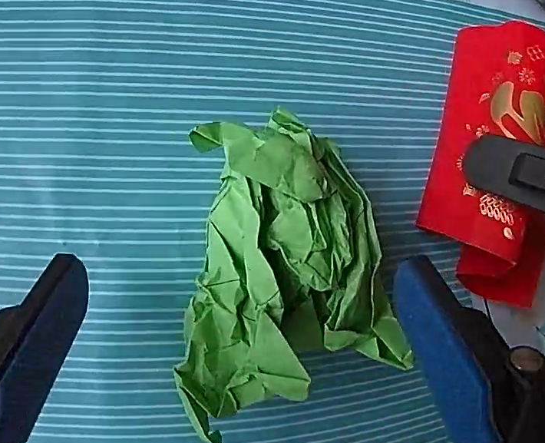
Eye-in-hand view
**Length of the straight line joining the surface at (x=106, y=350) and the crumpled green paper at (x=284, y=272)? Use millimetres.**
approx. 66 mm

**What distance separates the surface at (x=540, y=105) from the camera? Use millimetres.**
approx. 149 mm

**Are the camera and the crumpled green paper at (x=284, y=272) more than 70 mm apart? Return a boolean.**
true

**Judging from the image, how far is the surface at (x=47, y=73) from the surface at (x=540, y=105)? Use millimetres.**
approx. 177 mm

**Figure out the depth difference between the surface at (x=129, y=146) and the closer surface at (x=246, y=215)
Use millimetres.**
approx. 30 mm

